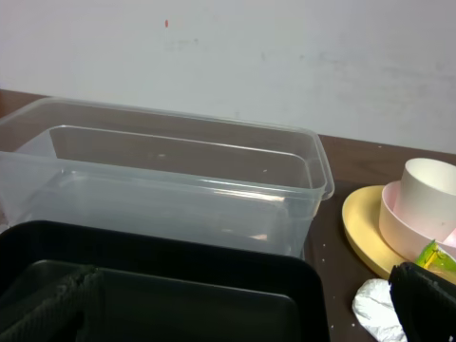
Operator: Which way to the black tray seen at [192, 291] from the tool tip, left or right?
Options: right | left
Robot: left
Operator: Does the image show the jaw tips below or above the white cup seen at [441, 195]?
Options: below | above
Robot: below
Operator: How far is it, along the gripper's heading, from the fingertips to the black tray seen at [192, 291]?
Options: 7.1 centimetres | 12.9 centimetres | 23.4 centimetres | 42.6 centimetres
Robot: 12.9 centimetres
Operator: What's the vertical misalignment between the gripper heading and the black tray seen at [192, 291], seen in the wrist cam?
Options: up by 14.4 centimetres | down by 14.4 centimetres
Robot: down by 14.4 centimetres
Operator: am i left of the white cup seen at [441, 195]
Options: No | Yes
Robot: Yes
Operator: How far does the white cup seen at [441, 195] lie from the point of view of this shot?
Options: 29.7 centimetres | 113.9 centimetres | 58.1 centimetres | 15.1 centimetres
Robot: 29.7 centimetres
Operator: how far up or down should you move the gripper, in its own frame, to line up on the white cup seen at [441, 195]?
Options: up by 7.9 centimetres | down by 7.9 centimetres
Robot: down by 7.9 centimetres
